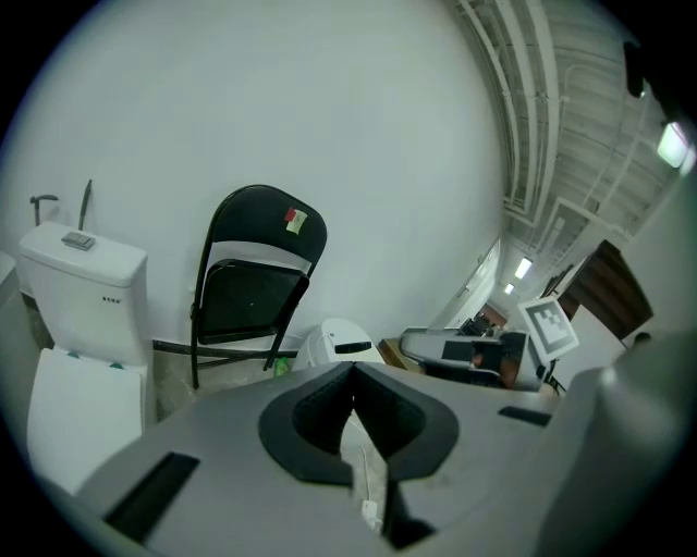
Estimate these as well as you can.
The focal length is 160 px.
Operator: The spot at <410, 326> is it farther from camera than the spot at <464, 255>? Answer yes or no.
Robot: yes
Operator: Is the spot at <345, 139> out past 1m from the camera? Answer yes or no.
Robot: no
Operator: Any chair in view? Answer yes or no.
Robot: yes
